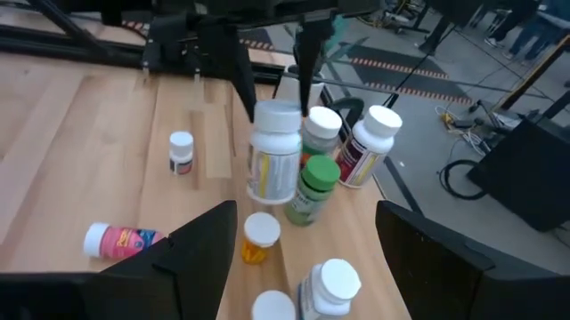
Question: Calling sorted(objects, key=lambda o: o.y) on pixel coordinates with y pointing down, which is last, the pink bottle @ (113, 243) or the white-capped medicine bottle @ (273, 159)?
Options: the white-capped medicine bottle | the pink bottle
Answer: the pink bottle

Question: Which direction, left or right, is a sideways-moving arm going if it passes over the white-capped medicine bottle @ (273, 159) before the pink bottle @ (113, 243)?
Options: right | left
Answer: left

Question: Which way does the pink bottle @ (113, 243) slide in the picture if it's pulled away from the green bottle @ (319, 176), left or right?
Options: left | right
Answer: left

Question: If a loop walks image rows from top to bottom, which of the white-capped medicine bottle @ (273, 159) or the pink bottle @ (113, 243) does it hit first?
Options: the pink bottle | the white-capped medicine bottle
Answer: the white-capped medicine bottle

